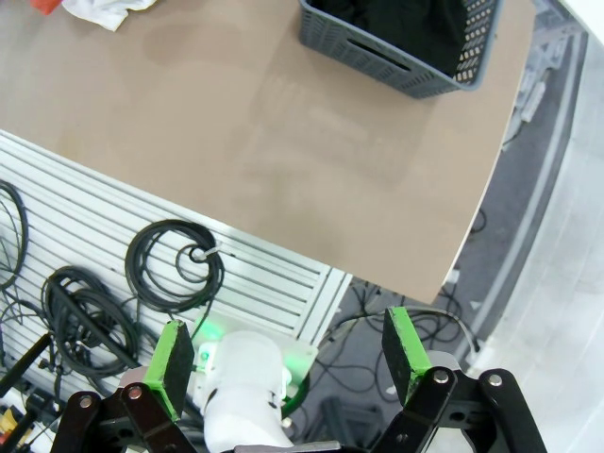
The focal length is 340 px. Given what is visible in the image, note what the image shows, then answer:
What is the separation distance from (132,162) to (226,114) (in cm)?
14.2

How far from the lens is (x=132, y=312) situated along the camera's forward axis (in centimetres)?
59.6

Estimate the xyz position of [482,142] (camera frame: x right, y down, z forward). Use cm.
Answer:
(27.6, -14.3, 46.4)

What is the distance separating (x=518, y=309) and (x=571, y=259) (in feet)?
1.16

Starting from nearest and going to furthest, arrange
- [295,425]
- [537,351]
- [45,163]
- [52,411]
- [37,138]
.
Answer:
[37,138] < [45,163] < [52,411] < [537,351] < [295,425]

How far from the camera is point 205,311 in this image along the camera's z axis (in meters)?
0.60

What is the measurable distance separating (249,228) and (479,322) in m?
1.53

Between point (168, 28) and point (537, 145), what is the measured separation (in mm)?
1747

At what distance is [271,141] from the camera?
0.43m

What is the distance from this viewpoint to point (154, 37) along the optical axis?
38.8 centimetres

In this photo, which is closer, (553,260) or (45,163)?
(45,163)

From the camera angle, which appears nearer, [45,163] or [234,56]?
[234,56]

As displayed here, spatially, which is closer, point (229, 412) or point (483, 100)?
point (229, 412)

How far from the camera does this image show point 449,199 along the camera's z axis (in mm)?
475

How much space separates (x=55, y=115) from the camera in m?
0.39

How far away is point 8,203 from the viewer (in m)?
0.53

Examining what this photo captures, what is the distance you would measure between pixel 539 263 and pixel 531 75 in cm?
96.5

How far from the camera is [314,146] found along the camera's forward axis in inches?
17.39

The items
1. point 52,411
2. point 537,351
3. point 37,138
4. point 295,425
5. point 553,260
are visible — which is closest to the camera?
point 37,138

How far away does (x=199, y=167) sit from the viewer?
1.413 ft

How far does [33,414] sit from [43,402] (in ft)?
0.15

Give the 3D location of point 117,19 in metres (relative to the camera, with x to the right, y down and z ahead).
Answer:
(-0.258, -0.302, 0.363)

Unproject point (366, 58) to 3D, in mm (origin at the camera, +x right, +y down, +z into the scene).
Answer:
(78, -213, 374)
